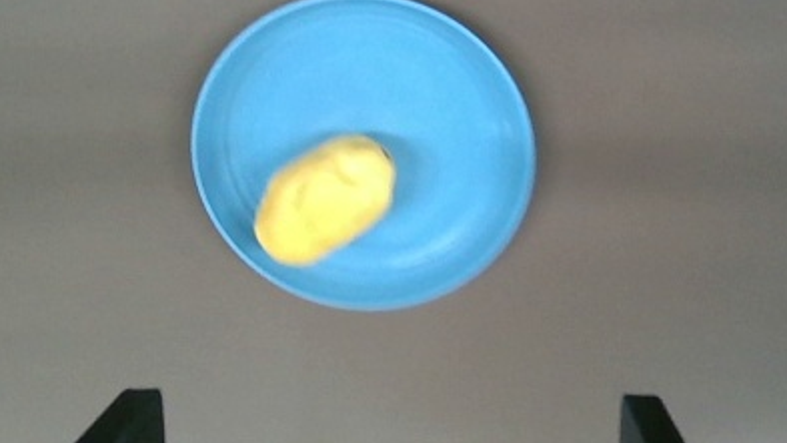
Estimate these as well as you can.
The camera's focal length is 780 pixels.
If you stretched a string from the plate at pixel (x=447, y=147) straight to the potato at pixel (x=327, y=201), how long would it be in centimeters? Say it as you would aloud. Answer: eight centimetres
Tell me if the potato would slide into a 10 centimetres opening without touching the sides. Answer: yep
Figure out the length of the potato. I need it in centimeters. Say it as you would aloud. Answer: nine centimetres
